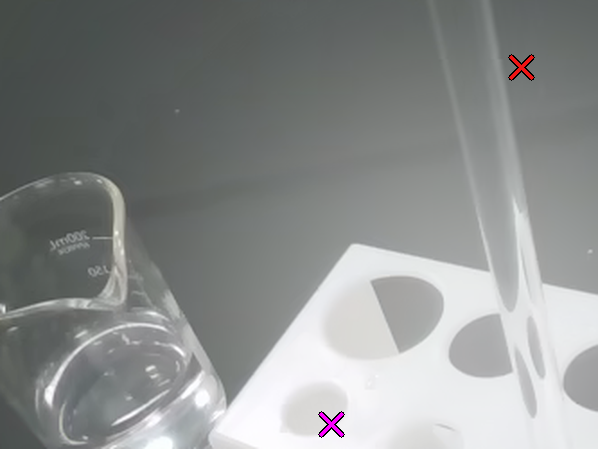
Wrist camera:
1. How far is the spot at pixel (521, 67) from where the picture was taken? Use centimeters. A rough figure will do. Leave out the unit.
49
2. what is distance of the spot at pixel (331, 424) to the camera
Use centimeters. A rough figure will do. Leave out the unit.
27
